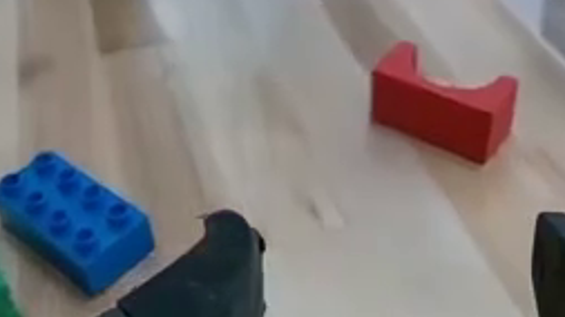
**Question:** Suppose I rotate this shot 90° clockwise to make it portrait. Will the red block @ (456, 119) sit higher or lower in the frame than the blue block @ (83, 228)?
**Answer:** Lower.

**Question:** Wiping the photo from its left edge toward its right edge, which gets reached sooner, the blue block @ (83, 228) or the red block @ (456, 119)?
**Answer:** The blue block.

